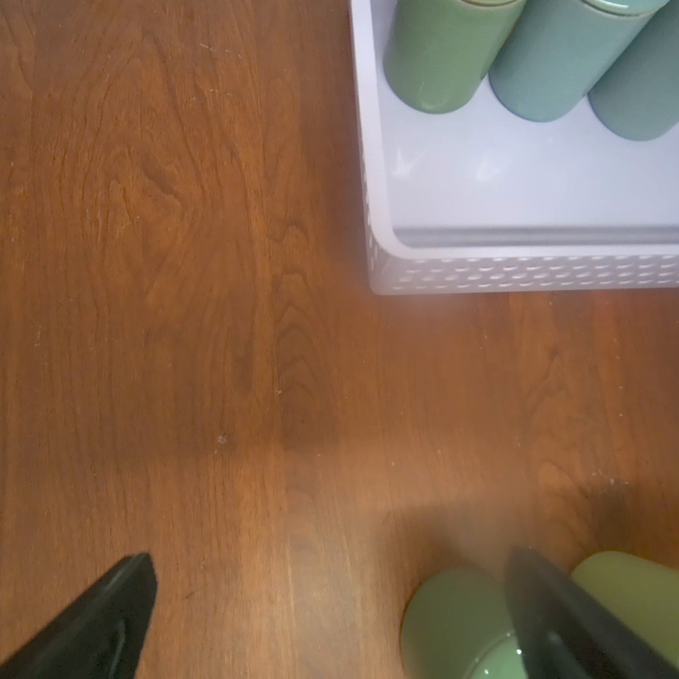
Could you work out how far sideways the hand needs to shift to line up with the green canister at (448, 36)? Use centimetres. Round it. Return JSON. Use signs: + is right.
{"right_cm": 7}
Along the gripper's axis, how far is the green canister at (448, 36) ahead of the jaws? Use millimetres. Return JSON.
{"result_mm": 232}
